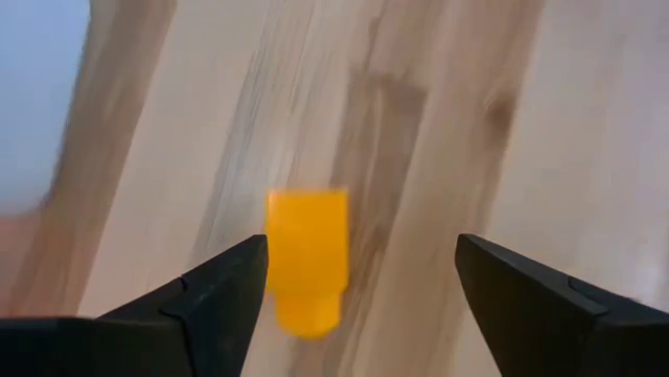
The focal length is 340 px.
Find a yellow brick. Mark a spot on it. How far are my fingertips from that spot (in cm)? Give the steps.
Where the fingertips would meet: at (368, 251), depth ~ 11.0 cm
Yellow brick: at (304, 257), depth ~ 13.3 cm
Forward = object depth - fingertip depth = 13.3 - 11.0 = 2.3 cm
Right of the fingertips ~ -2.3 cm
Down from the fingertips ~ 0.6 cm
Total distance = sqrt(forward**2 + right**2 + down**2) = sqrt(2.3**2 + (-2.3)**2 + 0.6**2) = 3.3 cm
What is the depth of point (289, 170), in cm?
16.5
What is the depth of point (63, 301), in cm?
15.9
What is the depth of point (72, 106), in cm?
16.5
